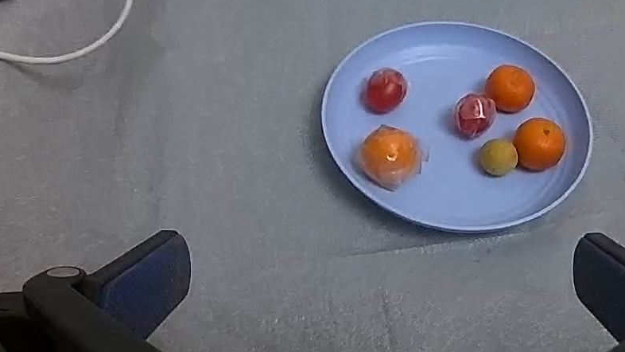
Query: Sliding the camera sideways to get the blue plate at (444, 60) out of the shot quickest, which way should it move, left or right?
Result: left
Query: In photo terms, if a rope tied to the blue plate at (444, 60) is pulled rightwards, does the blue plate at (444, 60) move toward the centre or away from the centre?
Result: away from the centre
